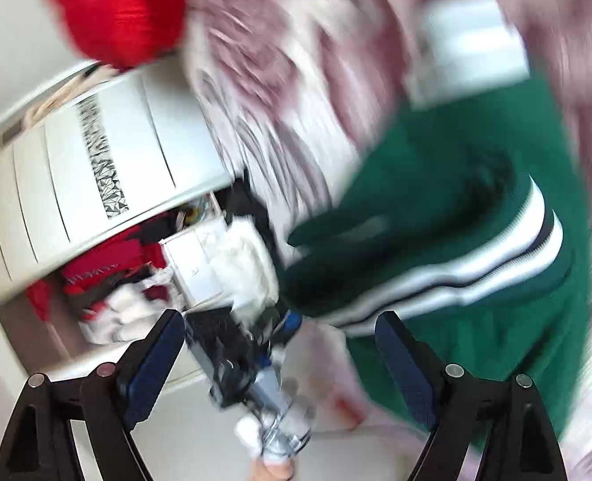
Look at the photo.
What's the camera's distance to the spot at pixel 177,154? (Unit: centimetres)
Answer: 123.5
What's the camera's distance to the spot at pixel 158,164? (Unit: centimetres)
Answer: 120.5
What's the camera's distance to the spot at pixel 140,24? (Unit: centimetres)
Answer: 39.5
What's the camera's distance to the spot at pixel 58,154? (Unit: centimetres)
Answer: 100.6
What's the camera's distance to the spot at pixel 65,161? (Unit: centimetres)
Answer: 102.6
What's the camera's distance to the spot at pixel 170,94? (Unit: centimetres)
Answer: 121.7
